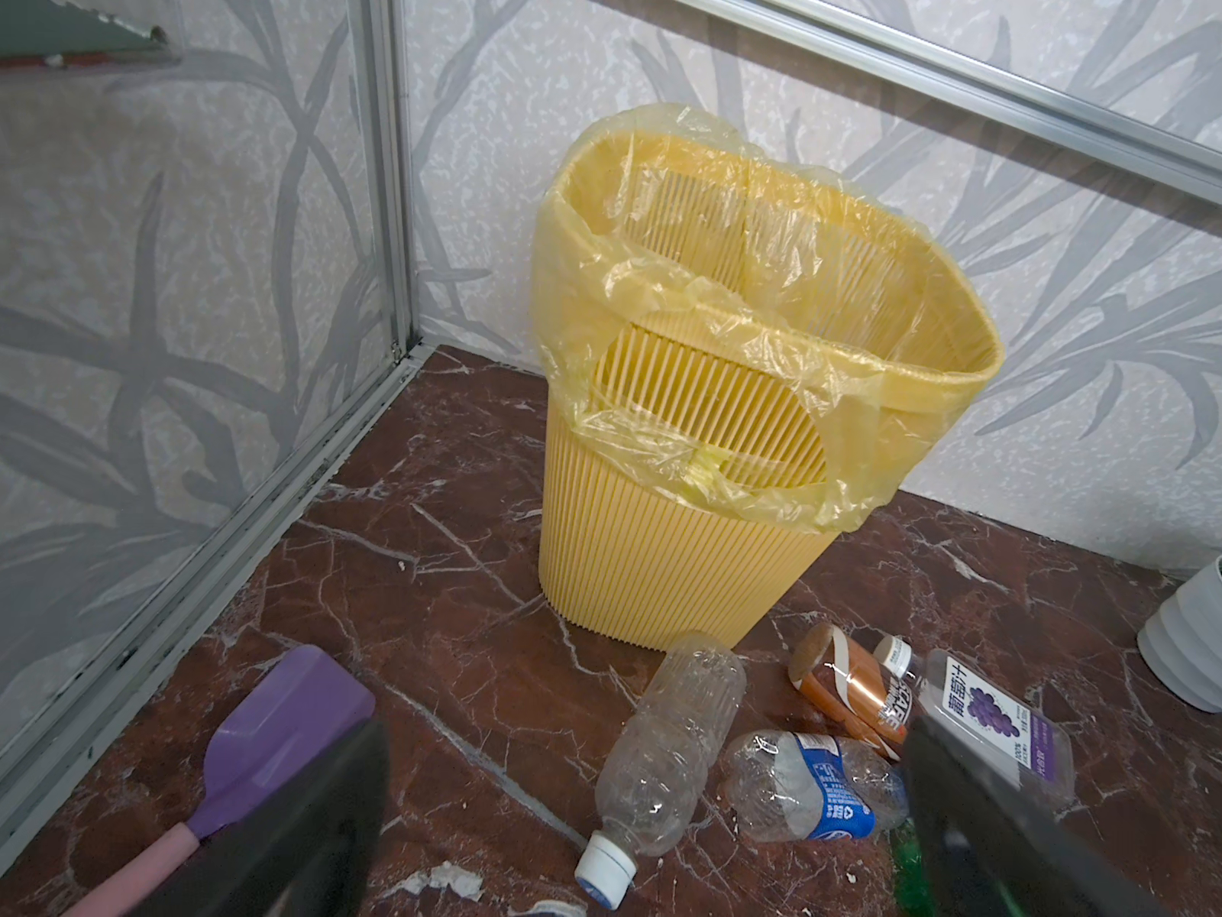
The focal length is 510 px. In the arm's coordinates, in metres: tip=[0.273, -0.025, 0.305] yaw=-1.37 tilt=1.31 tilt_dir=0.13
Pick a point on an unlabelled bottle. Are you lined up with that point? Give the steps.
Unlabelled bottle: at (654, 775)
Going straight down, the gripper lands: below the picture
Gap right in the picture ≈ 0.074 m
Gap up in the picture ≈ 0.076 m
Picture right, in the arm's axes = (cos(yaw), sin(yaw)) = (cos(-1.37), sin(-1.37)) = (0.199, -0.980)
Picture up, in the arm's axes = (-sin(yaw), cos(yaw)) = (0.980, 0.199)
Move = gap right × picture right + gap up × picture up = 0.074 × (0.199, -0.980) + 0.076 × (0.980, 0.199) = (0.089, -0.057) m
Target = tip + move = (0.273, -0.025) + (0.089, -0.057) = (0.362, -0.082) m
Distance to move = √(0.089² + (-0.057)²) = 0.106 m
Lined up (within 0.02 m)? 0.106 ≥ 0.02, so no
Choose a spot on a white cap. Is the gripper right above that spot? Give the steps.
White cap: at (608, 867)
Going straight down, the gripper lands: below the picture
Gap right in the picture ≈ 0.050 m
Gap up in the picture ≈ 0.034 m
Picture right, in the arm's axes = (cos(yaw), sin(yaw)) = (cos(-1.37), sin(-1.37)) = (0.199, -0.980)
Picture up, in the arm's axes = (-sin(yaw), cos(yaw)) = (0.980, 0.199)
Move = gap right × picture right + gap up × picture up = 0.050 × (0.199, -0.980) + 0.034 × (0.980, 0.199) = (0.043, -0.042) m
Target = tip + move = (0.273, -0.025) + (0.043, -0.042) = (0.316, -0.067) m
Distance to move = √(0.043² + (-0.042)²) = 0.060 m
Lined up (within 0.02 m)? 0.060 ≥ 0.02, so no
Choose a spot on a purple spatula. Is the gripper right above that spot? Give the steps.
Purple spatula: at (307, 701)
Going straight down, the gripper lands: below the picture
Gap right in the picture ≈ -0.145 m
Gap up in the picture ≈ 0.111 m
Picture right, in the arm's axes = (cos(yaw), sin(yaw)) = (cos(-1.37), sin(-1.37)) = (0.199, -0.980)
Picture up, in the arm's axes = (-sin(yaw), cos(yaw)) = (0.980, 0.199)
Move = gap right × picture right + gap up × picture up = -0.145 × (0.199, -0.980) + 0.111 × (0.980, 0.199) = (0.080, 0.164) m
Target = tip + move = (0.273, -0.025) + (0.080, 0.164) = (0.353, 0.139) m
Distance to move = √(0.080² + 0.164²) = 0.182 m
Lined up (within 0.02 m)? 0.182 ≥ 0.02, so no
